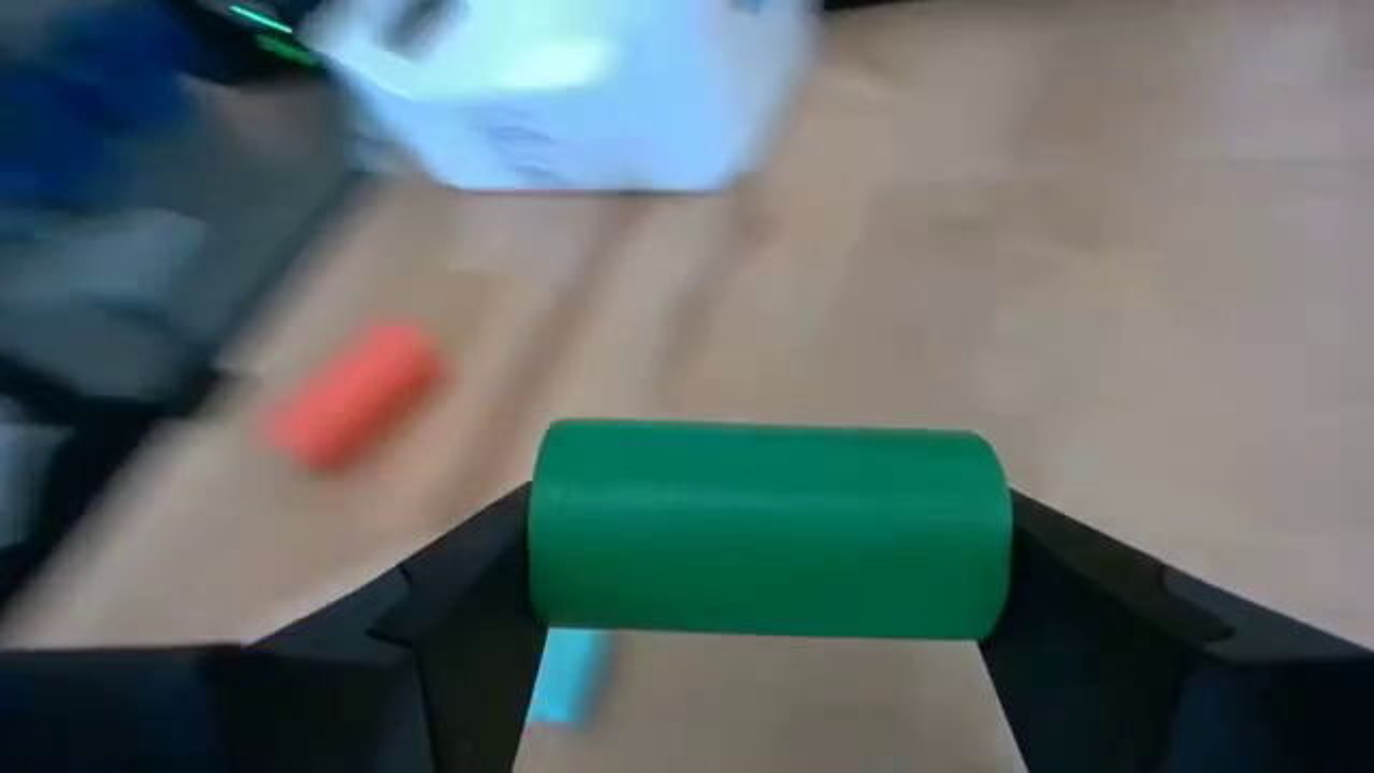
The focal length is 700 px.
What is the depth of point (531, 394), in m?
0.251
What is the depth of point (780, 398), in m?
0.217
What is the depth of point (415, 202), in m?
0.359
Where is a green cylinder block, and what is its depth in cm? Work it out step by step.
Location: (771, 529)
Edges: (528, 523), (1009, 537)
Size in pixels = √((1009 − 528)² + (537 − 523)²) = 481 px
Real size ≈ 6.0 cm
Depth = focal length × real size ÷ size in pixels = 700 × 6.0 ÷ 481 = 8.7 cm
